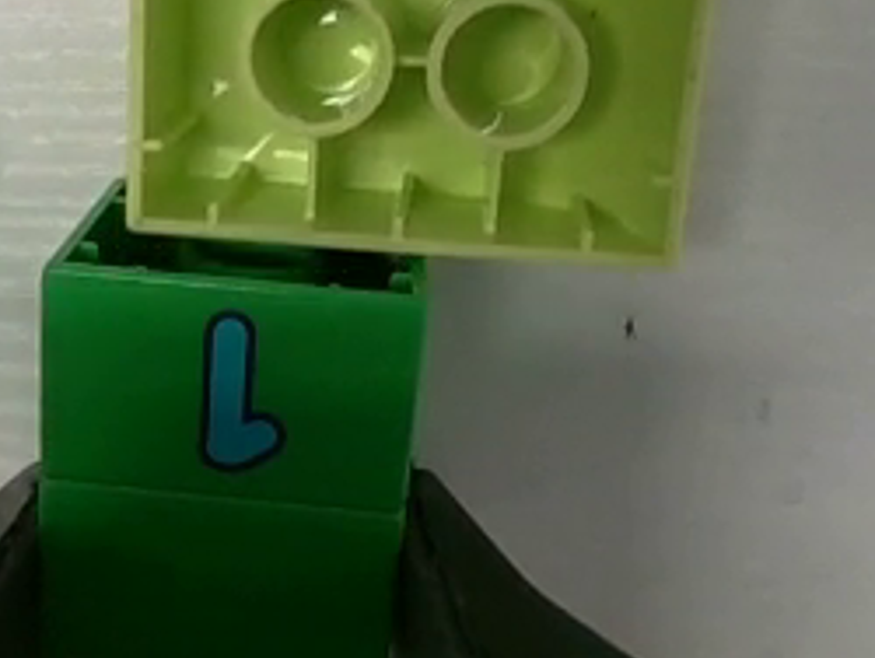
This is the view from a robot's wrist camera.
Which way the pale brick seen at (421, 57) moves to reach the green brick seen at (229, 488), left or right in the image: left.
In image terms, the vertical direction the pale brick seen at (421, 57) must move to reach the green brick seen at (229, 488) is down.
